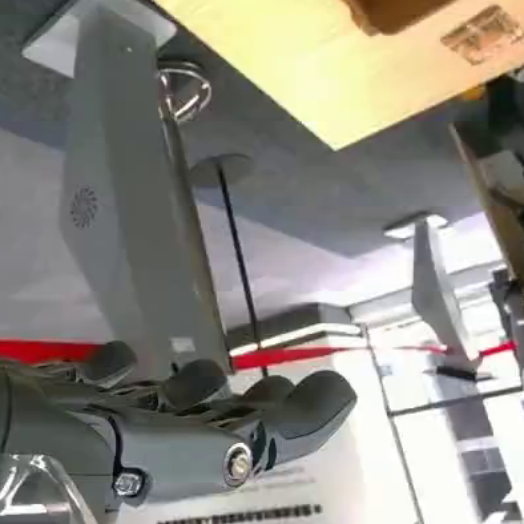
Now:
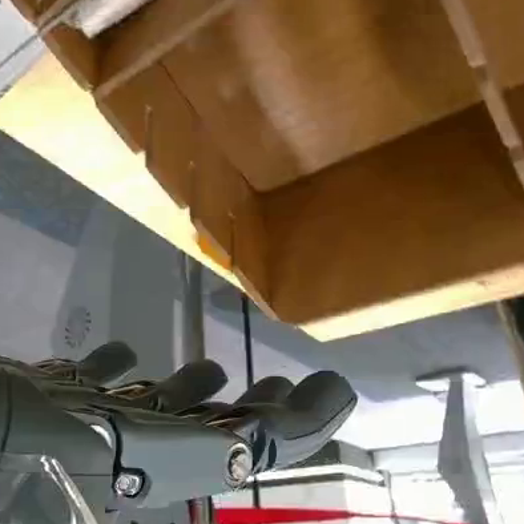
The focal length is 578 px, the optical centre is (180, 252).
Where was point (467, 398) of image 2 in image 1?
[432, 239]
